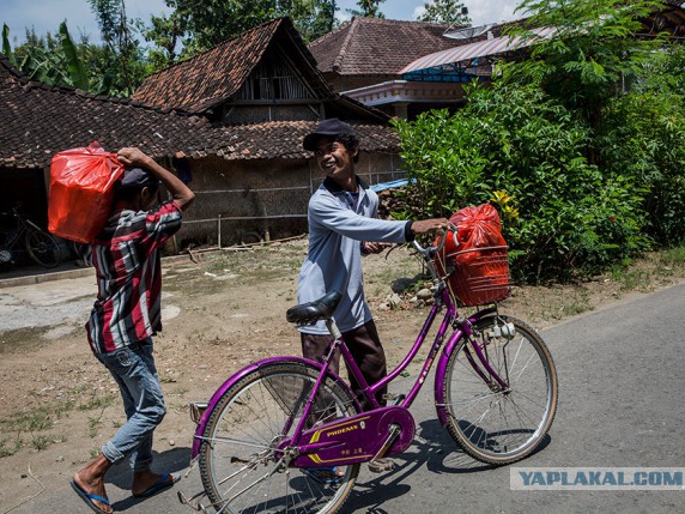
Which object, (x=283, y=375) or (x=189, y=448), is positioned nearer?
(x=283, y=375)

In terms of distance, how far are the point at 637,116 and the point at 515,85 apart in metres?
2.23

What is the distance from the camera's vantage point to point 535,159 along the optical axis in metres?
8.28

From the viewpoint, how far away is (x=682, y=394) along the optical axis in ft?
14.6

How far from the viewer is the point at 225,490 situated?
2.96 metres

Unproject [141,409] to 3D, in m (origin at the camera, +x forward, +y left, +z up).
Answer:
(3.30, 1.01, -0.76)

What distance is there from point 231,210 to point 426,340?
1030cm

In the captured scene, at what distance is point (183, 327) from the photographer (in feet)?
25.3

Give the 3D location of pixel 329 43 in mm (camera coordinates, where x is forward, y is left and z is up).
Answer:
(27604, 526, 8888)

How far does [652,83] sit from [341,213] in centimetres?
803

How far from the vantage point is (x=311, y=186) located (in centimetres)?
1710

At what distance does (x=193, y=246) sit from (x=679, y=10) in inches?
551

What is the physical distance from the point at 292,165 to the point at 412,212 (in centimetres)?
891

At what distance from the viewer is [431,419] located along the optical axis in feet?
14.3

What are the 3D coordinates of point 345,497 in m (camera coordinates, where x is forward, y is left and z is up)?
(3.11, -0.01, -1.13)

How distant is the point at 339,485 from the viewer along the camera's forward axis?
3145 millimetres

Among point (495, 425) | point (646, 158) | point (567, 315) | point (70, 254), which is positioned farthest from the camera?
point (70, 254)

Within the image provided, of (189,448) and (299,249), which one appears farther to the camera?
(299,249)

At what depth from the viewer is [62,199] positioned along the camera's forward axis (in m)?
3.04

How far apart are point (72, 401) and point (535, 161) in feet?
19.6

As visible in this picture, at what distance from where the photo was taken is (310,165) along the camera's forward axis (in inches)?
676

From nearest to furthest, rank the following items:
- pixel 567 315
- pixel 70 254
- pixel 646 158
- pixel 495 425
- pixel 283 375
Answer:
pixel 283 375
pixel 495 425
pixel 567 315
pixel 646 158
pixel 70 254

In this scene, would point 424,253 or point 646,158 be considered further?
point 646,158
